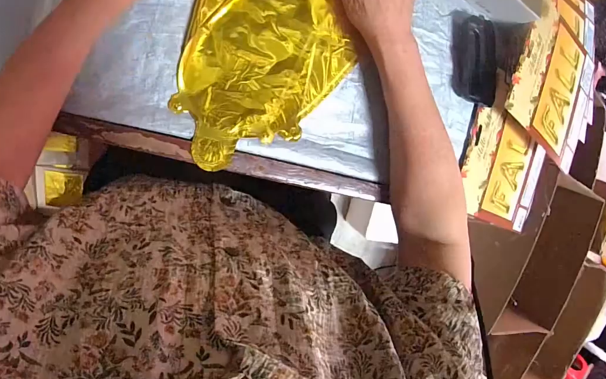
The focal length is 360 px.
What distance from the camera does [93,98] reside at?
30.0 cm

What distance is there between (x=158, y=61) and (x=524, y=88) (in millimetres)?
432

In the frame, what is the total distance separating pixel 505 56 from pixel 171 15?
421 millimetres

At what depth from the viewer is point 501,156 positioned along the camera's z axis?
17.55 inches

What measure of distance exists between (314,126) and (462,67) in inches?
8.46

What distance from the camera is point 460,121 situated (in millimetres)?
429

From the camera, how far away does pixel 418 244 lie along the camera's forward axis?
0.356m

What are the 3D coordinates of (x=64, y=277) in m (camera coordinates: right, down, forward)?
(-0.155, 0.064, 0.199)

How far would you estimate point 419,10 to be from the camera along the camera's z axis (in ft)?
1.263

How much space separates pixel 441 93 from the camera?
413 mm

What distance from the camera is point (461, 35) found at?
1.328 ft

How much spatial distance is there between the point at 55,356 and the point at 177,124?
0.241 metres

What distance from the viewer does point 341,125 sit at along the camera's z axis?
38.6cm

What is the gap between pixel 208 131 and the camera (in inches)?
13.31

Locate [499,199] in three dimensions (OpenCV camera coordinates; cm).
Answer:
(28.3, 1.9, 45.8)

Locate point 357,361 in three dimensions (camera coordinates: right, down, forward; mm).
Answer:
(48, 131, 255)
